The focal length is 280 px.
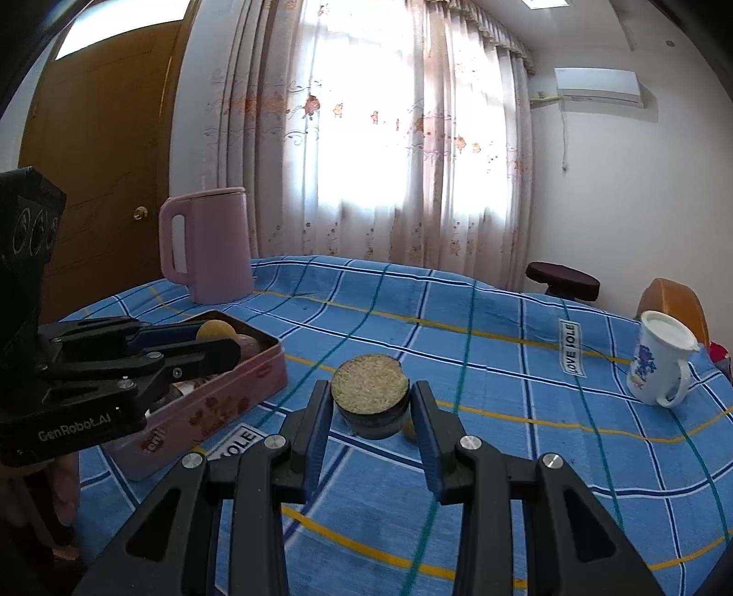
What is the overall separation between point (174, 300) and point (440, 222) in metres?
1.44

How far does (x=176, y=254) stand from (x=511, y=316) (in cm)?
118.4

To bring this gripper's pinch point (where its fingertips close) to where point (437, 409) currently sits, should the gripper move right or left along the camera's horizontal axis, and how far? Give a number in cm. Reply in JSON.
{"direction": "right", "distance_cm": 2.3}

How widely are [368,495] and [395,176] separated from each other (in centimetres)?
142.2

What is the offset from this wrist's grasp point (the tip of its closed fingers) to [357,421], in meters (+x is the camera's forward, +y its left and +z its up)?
(-0.019, 0.006, -0.007)

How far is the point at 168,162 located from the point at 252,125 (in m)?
0.38

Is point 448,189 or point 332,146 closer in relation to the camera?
point 332,146

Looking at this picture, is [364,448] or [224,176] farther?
[224,176]

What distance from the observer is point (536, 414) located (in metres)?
0.23

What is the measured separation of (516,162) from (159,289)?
235.9 centimetres

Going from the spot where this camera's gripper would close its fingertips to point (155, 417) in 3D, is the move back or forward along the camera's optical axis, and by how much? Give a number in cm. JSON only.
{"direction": "forward", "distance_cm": 2.2}

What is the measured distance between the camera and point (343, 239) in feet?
4.30

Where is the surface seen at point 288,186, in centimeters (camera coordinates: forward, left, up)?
(103.3, 33.0, 52.7)

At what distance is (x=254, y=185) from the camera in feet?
3.16

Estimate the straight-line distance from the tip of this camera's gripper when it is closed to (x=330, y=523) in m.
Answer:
0.10

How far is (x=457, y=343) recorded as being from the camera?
1.175 ft

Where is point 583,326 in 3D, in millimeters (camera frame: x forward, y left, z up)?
(321, -310, -15)

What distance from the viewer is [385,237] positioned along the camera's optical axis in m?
1.40

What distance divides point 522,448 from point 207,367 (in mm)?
233

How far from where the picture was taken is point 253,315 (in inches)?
16.50

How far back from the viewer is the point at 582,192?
1664mm

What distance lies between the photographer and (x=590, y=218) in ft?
5.46

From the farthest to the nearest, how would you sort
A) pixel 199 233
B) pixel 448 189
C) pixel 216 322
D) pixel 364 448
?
pixel 448 189, pixel 199 233, pixel 364 448, pixel 216 322

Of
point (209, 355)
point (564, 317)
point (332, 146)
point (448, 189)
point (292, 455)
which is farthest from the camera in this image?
point (448, 189)

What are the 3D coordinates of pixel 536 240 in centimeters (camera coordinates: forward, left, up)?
(211.0, -147.7, 67.0)

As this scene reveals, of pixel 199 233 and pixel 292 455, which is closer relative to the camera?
pixel 292 455

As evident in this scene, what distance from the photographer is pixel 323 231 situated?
3.953 feet
